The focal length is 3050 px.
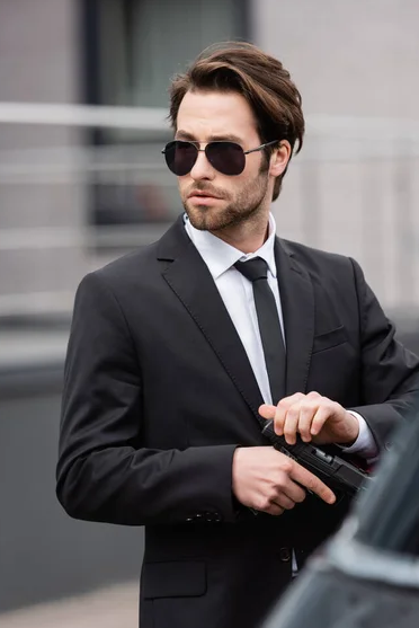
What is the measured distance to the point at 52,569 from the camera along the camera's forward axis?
40.5 ft

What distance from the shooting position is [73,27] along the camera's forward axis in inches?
760

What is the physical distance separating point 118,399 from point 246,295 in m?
0.49

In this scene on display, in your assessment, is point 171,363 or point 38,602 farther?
point 38,602

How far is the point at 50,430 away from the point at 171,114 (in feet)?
20.5

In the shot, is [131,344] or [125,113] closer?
[131,344]

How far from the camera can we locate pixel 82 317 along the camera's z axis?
18.5ft

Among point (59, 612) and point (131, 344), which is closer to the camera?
point (131, 344)

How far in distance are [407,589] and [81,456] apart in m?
2.66

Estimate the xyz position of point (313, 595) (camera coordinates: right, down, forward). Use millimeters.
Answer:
(100, 271, 2935)

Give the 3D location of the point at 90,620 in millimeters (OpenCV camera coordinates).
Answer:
(-467, 1203, 11992)

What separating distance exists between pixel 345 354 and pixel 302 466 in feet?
2.00

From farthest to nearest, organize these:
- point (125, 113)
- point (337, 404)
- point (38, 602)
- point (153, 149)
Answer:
point (153, 149), point (125, 113), point (38, 602), point (337, 404)

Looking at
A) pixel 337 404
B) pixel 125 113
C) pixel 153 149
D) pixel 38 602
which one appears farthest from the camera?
pixel 153 149

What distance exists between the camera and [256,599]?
18.5ft

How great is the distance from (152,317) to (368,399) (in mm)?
588

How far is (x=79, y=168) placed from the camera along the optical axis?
50.0 feet

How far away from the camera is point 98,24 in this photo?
19611 mm

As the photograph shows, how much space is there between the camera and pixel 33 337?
14.5m

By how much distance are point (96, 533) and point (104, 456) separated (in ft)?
24.0

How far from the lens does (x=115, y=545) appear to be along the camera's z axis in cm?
1290

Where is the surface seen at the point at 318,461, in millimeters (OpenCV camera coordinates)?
(190, 257, 5328)

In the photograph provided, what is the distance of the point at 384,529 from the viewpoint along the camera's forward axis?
3.00 metres
